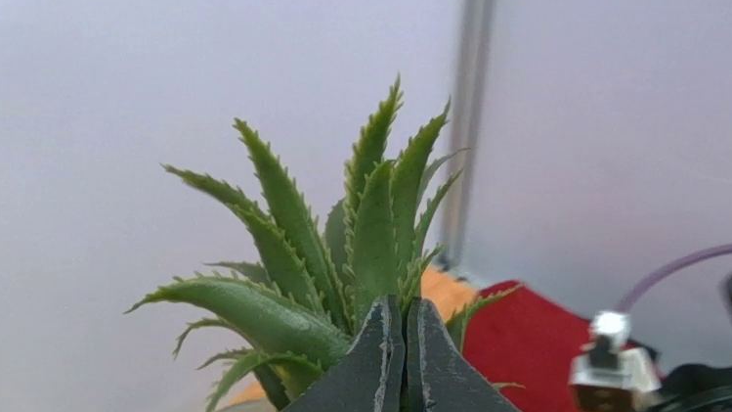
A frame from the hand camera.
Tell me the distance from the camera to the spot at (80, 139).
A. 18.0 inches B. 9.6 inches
A. 18.0 inches

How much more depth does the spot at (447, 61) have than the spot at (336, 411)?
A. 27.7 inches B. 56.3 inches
A. 27.7 inches

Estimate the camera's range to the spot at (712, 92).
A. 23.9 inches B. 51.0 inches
A. 23.9 inches

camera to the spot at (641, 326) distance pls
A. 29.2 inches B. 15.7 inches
A. 29.2 inches

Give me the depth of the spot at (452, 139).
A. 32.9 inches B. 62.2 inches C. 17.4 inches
A. 32.9 inches

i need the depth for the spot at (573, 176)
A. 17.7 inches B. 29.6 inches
B. 29.6 inches

